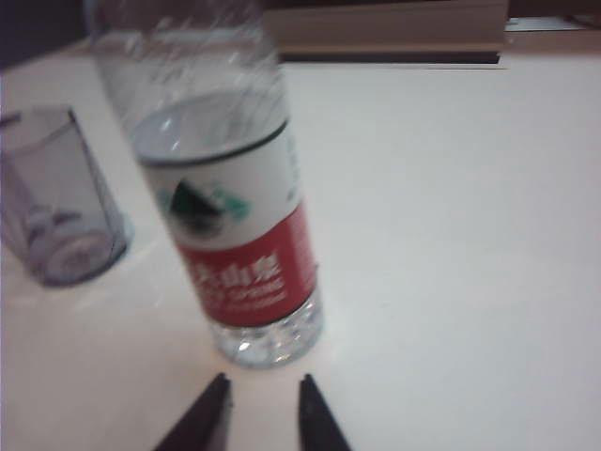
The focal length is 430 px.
Operator: Is the distance from the camera to the spot at (283, 22) smaller than the distance from the camera to the spot at (473, 166)? True or false?
Robot: false
Operator: So which is further, the spot at (410, 260) or the spot at (249, 429)?
Robot: Given the spot at (410, 260) and the spot at (249, 429), the farther one from the lens is the spot at (410, 260).
Operator: Would you say the spot at (467, 101) or the spot at (571, 272) is farther from the camera?
Robot: As for the spot at (467, 101) and the spot at (571, 272), the farther away is the spot at (467, 101).
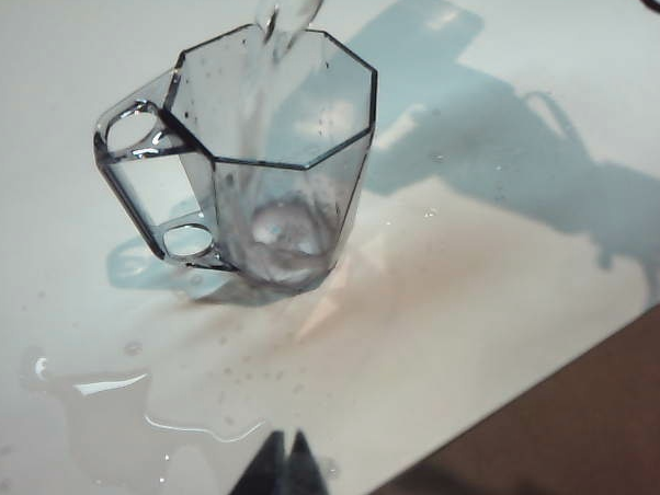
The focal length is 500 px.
Operator: Is the distance from the camera to the spot at (474, 15) smaller than the distance from the camera to the spot at (82, 190)? True or false?
Robot: false
Operator: So which is further, the spot at (542, 364) or the spot at (628, 197)?
Robot: Given the spot at (542, 364) and the spot at (628, 197), the farther one from the lens is the spot at (628, 197).
Operator: Would you say the spot at (326, 105) or the spot at (519, 79) is farther from the camera?
Robot: As for the spot at (326, 105) and the spot at (519, 79), the farther away is the spot at (519, 79).
